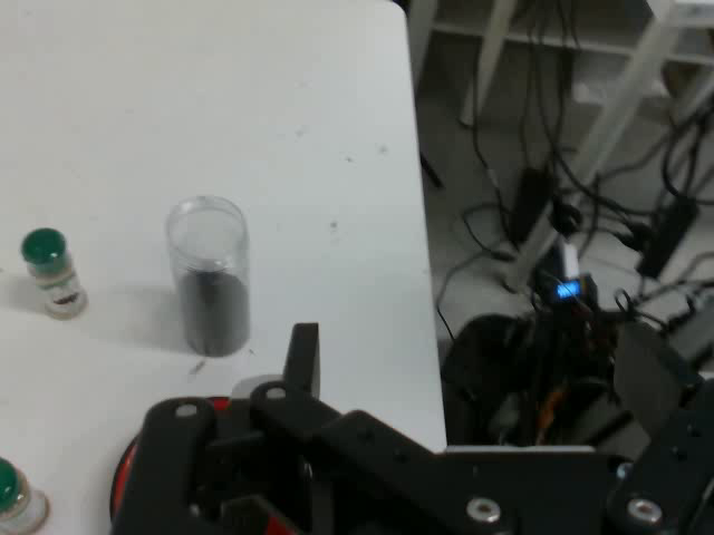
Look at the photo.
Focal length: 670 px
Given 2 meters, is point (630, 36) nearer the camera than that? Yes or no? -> yes
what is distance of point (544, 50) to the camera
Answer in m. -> 1.71
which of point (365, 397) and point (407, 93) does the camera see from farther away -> point (407, 93)
